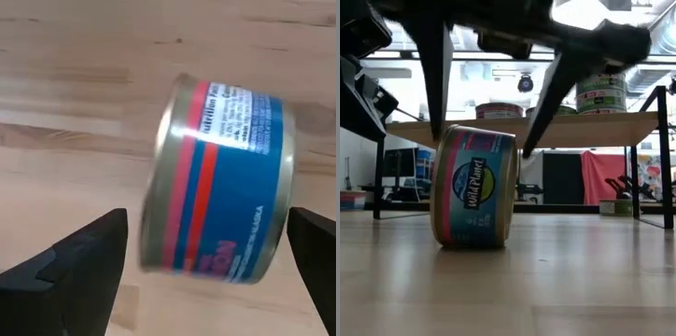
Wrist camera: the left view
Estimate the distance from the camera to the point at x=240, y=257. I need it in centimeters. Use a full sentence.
The z-distance from the camera to the point at x=240, y=257 is 9.6 cm.
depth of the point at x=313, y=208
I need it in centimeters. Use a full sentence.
The distance from the camera to the point at x=313, y=208 is 16.3 cm.
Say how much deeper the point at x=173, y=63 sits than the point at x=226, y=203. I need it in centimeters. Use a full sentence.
Measured from the camera, the point at x=173, y=63 sits behind the point at x=226, y=203 by 7.9 cm.
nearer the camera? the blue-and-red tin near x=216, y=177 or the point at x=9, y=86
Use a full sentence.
Of the blue-and-red tin near x=216, y=177 and the point at x=9, y=86, nearest the camera position is the blue-and-red tin near x=216, y=177.
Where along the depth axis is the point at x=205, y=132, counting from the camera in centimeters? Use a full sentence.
The point at x=205, y=132 has a depth from the camera of 9.4 cm.
